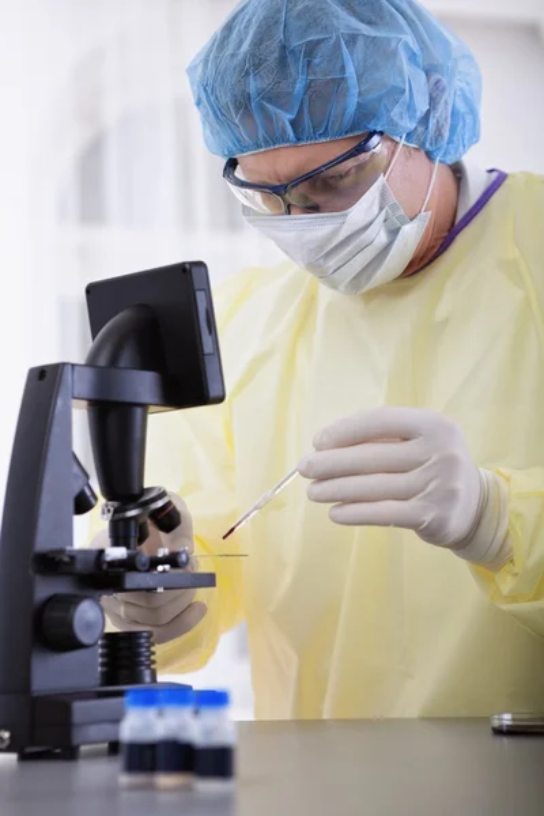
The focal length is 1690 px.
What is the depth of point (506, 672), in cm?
133.5
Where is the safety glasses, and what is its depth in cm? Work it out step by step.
Location: (316, 182)
Edges: (237, 197), (385, 166)
Size in pixels = √((385 - 237)² + (197 - 166)²) = 151 px
Real size ≈ 12.3 cm
Depth = focal length × real size / size in pixels = 1690 × 12.3 / 151 = 137.7 cm
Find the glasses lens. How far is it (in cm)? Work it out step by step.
Location: (339, 184)
Edges: (293, 206), (386, 159)
Size in pixels = √((386 - 293)² + (206 - 159)²) = 104 px
Real size ≈ 8.5 cm
Depth = focal length × real size / size in pixels = 1690 × 8.5 / 104 = 138.1 cm
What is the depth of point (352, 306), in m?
1.468
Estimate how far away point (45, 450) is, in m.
1.087
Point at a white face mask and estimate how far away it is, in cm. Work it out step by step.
Location: (351, 238)
Edges: (248, 222), (423, 231)
Size in pixels = √((423 - 248)² + (231 - 222)²) = 175 px
Real size ≈ 14.4 cm
Depth = focal length × real size / size in pixels = 1690 × 14.4 / 175 = 139.1 cm
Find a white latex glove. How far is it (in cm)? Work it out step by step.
Location: (411, 482)
Edges: (316, 438), (503, 525)
Size in pixels = √((503 - 316)² + (525 - 438)²) = 206 px
Real size ≈ 15.2 cm
Depth = focal length × real size / size in pixels = 1690 × 15.2 / 206 = 124.7 cm
